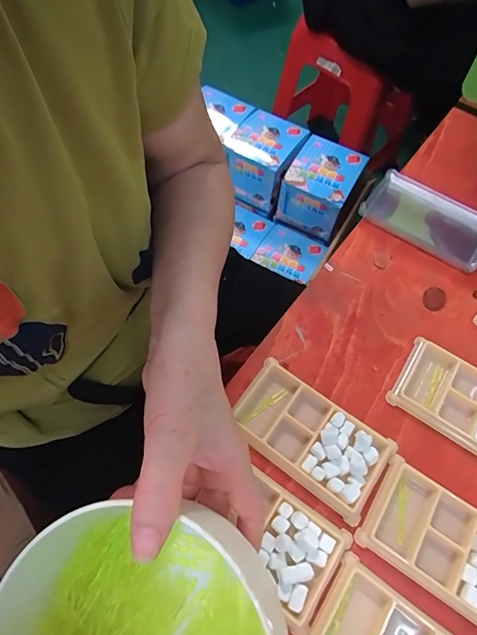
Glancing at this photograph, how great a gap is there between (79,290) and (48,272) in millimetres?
29

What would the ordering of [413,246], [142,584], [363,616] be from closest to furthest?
1. [142,584]
2. [363,616]
3. [413,246]

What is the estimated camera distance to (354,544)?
12.58 inches

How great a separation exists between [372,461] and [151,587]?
0.642 feet

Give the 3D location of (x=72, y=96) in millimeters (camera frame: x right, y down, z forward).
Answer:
(-88, -117, 210)

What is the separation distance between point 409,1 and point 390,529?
37.80 inches

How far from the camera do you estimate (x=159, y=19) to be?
0.238m

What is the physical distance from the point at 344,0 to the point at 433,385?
0.912 m

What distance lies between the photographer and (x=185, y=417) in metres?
0.218

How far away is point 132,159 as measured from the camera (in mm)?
271

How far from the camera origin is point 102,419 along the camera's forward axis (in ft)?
1.524

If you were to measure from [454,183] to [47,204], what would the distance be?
0.496 m

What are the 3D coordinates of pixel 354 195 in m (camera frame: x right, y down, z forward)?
(0.277, -0.290, 0.949)

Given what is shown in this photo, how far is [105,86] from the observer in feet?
0.750

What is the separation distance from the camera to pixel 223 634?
23.8 cm

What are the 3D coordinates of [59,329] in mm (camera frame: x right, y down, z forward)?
(-134, 9, 297)

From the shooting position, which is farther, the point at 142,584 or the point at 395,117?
the point at 395,117

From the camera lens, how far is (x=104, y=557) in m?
0.253

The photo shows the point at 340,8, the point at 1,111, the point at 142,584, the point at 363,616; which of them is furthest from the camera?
the point at 340,8

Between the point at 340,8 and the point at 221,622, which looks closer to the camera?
the point at 221,622

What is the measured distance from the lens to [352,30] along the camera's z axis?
893 mm

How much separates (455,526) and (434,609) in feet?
0.206
